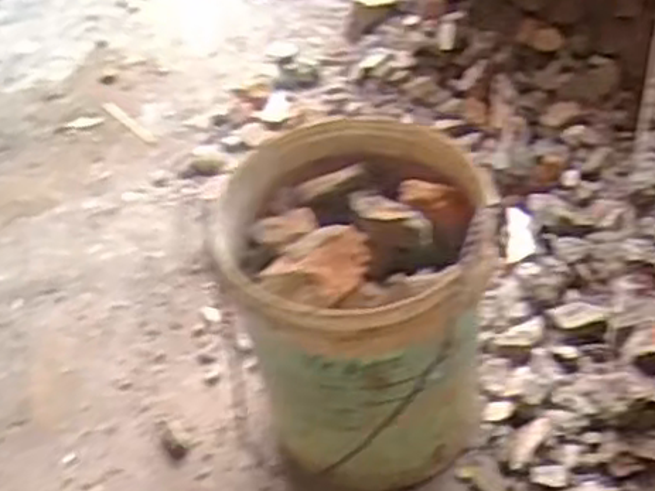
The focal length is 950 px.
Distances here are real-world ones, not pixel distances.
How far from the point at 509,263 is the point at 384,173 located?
0.352 m

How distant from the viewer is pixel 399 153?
1077 mm

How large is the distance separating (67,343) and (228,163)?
1.372 ft

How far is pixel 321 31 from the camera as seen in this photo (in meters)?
1.727

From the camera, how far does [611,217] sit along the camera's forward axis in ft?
4.559

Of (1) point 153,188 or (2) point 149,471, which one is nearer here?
(2) point 149,471

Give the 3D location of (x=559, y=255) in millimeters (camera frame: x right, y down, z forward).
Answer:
(323, 14, 1333)

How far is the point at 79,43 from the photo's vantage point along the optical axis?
1692 mm

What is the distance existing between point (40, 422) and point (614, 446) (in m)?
0.728

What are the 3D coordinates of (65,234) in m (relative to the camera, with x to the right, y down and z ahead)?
(-0.406, -0.018, 1.461)

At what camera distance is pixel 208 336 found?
1326mm

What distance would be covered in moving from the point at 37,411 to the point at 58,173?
43.6cm

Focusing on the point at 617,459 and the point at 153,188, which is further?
the point at 153,188

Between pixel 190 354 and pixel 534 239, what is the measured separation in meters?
0.515

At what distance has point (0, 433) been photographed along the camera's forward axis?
1.242 metres

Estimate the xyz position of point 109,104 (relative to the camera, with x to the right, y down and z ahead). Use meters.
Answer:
(-0.375, -0.244, 1.622)

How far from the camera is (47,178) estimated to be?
1528 mm

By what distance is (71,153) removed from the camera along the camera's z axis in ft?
5.093

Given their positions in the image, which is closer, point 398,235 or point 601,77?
point 398,235

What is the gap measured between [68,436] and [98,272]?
0.283 metres

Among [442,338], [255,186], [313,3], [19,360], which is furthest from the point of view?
[313,3]

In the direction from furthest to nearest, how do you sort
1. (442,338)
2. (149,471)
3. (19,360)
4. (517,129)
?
(517,129), (19,360), (149,471), (442,338)

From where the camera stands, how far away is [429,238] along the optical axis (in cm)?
100.6
